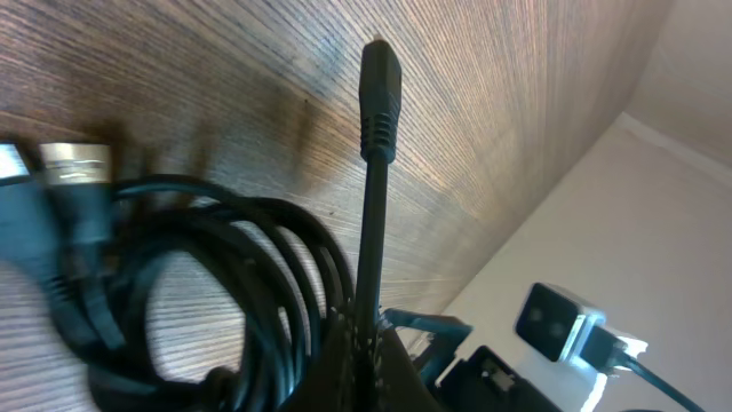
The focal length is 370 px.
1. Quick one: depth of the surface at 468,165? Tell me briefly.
Depth: 363 mm.
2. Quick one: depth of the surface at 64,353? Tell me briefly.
Depth: 168 mm.
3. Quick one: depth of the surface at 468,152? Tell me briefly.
Depth: 341 mm.
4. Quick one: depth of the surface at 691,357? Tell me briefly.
Depth: 706 mm.
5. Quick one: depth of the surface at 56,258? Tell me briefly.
Depth: 124 mm.
